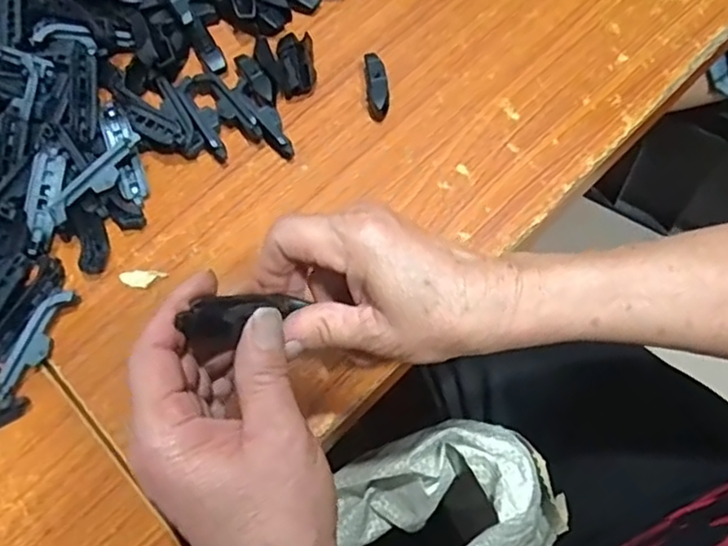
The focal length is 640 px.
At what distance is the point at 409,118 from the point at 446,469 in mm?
247

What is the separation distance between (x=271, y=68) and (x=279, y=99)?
0.85 inches

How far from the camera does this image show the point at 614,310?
0.295 meters

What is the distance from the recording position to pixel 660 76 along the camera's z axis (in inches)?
17.31

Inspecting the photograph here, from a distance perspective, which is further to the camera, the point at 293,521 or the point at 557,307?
the point at 557,307

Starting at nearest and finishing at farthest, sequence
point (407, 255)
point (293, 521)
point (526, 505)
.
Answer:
point (293, 521)
point (407, 255)
point (526, 505)

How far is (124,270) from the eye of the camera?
0.429 meters

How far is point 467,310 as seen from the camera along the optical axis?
0.953 ft

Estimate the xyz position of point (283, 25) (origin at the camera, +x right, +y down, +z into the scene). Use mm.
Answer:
(-62, -189, 493)

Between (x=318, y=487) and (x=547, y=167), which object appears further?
(x=547, y=167)

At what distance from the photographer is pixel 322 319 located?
30.4 cm

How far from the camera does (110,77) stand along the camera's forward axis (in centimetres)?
47.7

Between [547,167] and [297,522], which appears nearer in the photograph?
[297,522]

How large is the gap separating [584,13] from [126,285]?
1.237ft

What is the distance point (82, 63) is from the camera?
1.499 feet

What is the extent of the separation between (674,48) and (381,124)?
0.214 meters

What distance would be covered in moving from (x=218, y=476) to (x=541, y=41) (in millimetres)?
378

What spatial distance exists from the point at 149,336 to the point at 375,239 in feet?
0.342

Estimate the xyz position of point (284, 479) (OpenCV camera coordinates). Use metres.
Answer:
(-0.031, 0.081, 0.253)

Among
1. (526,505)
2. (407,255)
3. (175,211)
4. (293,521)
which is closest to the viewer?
(293,521)

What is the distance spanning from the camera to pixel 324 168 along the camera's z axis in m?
0.443

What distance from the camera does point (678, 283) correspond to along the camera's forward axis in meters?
0.296

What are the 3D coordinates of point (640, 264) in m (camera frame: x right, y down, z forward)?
(0.131, -0.004, 0.299)
